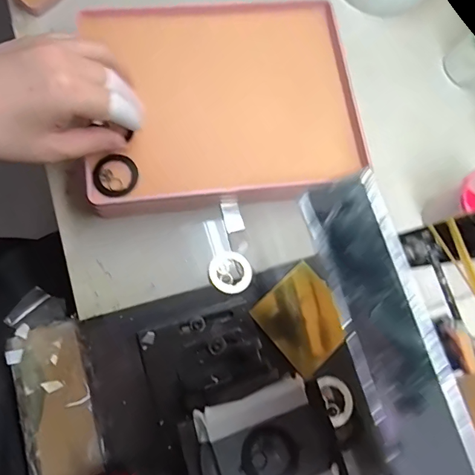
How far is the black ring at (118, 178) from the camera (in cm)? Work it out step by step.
Edge pixels: (92, 176), (139, 176)
True size ≈ 3.9 cm
Size in the image = 139 − 92 = 47 px
Focal length ≈ 410 px
Distance = focal length × true size ÷ size in the image = 410 × 3.9 ÷ 47 = 34.0 cm
